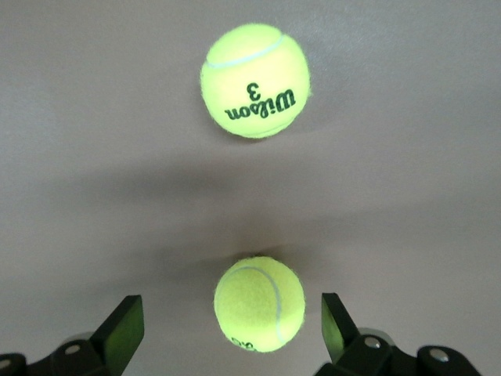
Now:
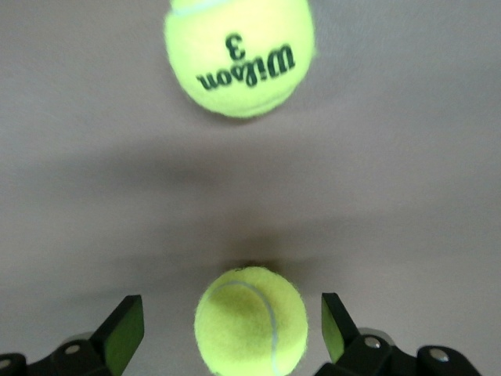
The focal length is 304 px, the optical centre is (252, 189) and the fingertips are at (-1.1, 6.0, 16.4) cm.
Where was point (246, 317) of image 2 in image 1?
[257, 292]
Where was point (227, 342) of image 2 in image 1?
[242, 311]
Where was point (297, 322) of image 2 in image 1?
[297, 298]
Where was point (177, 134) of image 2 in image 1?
[202, 149]
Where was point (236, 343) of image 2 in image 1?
[249, 312]
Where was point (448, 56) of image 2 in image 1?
[426, 89]
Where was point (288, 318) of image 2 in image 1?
[289, 294]
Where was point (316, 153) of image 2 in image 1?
[313, 165]
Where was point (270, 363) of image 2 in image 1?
[275, 328]
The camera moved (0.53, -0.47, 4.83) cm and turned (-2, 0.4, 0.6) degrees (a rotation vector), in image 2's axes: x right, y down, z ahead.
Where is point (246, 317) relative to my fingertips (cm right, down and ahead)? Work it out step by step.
Match in image 1: (257, 292)
Lens distortion: small
With the camera's turn undone = (257, 292) rotated by (2, -0.4, -0.6) degrees = (256, 280)
Disparity in y = 280 - 317 = -37 px
Pixels from centre = 280 - 189 = 91 px
Depth = (focal length * move down - pixels from centre * move ahead) / disparity = (304 * (-0.47) - 91 * 4.83) / (-37) = (-142.88 - 439.53) / (-37) = -582.41 / (-37) = 15.7 cm
Right of the camera = (x - centre x) * depth / focal length = (246 - 252) * 15.7 / 304 = -0.3 cm
Down from the camera = (y - centre y) * depth / focal length = (317 - 189) * 15.7 / 304 = 6.6 cm
From the fingertips = (right, down, depth) - fingertips = (-0.3, 6.6, 15.7) - (-1.1, 6.0, 16.4) = (0.8, 0.6, -0.7) cm
Between the fingers? yes
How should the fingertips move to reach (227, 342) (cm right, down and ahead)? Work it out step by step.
Match in image 1: (242, 311)
Lens distortion: small
With the camera's turn undone = (242, 311) rotated by (2, -0.4, -0.6) degrees = (241, 299)
Disparity in y = 299 - 342 = -43 px
Pixels from centre = 299 - 189 = 110 px
Depth = (focal length * move down - pixels from centre * move ahead) / disparity = (304 * (-0.47) - 110 * 4.83) / (-43) = (-142.88 - 531.3) / (-43) = -674.18 / (-43) = 15.7 cm
Right of the camera = (x - centre x) * depth / focal length = (227 - 252) * 15.7 / 304 = -1.3 cm
Down from the camera = (y - centre y) * depth / focal length = (342 - 189) * 15.7 / 304 = 7.9 cm
From the fingertips = (right, down, depth) - fingertips = (-1.3, 7.9, 15.7) - (-1.1, 6.0, 16.4) = (-0.2, 1.9, -0.7) cm
Between the fingers? no
